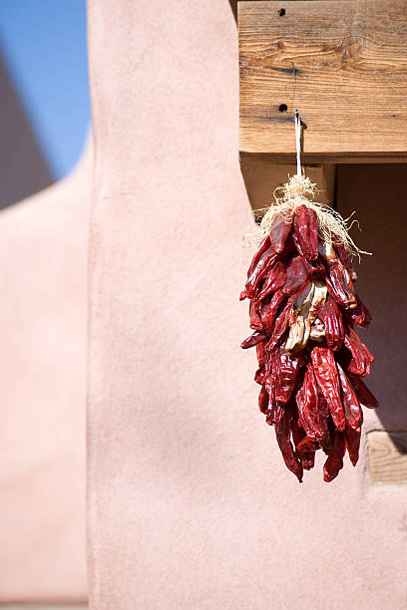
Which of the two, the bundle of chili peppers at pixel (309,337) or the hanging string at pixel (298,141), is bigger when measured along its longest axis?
The bundle of chili peppers.
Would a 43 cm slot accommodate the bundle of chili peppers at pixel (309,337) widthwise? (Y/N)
Y.
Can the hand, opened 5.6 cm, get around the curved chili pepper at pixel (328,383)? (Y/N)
Y.
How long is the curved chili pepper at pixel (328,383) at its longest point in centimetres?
12 cm.
